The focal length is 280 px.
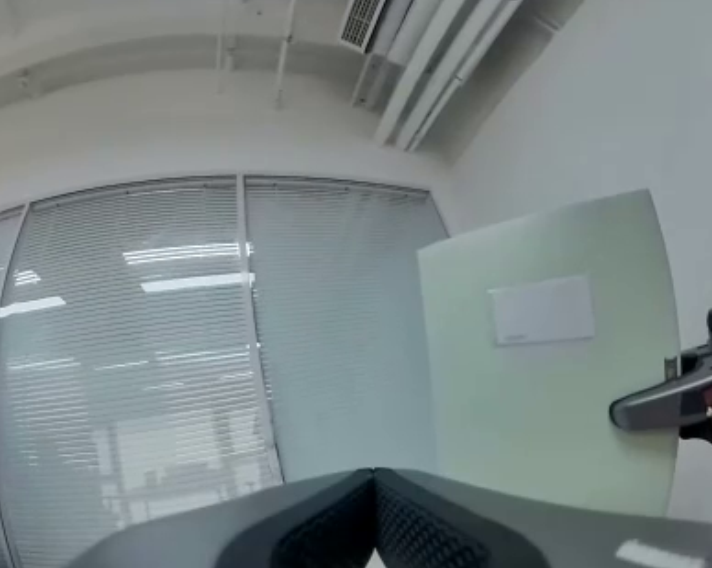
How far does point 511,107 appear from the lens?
153.4 centimetres

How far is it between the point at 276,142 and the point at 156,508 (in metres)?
1.73

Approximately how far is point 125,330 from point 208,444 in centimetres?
48.4

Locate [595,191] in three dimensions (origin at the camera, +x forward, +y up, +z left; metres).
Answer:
(1.050, 0.496, -1.111)

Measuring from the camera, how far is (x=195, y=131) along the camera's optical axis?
4.544ft

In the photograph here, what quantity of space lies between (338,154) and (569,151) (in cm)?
126.7

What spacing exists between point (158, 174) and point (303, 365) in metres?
1.10

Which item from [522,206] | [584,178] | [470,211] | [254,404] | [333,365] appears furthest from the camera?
[470,211]

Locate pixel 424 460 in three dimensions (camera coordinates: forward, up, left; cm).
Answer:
(89.4, -67.2, -25.8)

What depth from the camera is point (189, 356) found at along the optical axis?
0.84 metres

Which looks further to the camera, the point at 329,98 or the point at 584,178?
the point at 329,98

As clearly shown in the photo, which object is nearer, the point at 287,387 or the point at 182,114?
the point at 287,387

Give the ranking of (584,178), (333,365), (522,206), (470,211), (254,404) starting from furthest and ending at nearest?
(470,211), (522,206), (584,178), (333,365), (254,404)

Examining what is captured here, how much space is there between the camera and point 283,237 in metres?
1.21

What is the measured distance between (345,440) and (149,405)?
66.5cm

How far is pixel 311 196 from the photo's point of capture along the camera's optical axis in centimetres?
138.6

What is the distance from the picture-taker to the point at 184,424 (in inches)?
28.80

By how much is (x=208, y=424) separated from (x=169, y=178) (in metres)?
1.08

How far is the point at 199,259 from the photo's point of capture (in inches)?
40.45

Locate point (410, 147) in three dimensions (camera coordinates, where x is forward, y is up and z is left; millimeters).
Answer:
(1881, 970, -361)

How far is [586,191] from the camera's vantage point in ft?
3.57

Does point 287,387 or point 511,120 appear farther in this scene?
point 511,120

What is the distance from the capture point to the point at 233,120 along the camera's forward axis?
1509 millimetres
